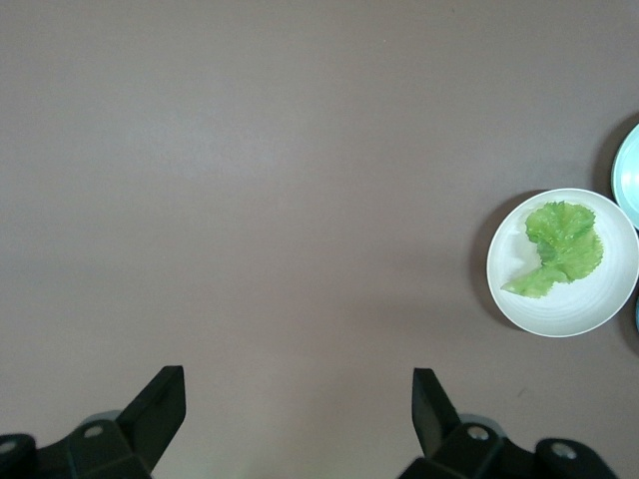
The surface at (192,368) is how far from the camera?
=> 637 millimeters
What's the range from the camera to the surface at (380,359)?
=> 626 millimeters
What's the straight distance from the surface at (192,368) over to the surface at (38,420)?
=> 287 millimeters
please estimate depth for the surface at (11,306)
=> 631 millimeters
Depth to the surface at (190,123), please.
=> 586 millimeters
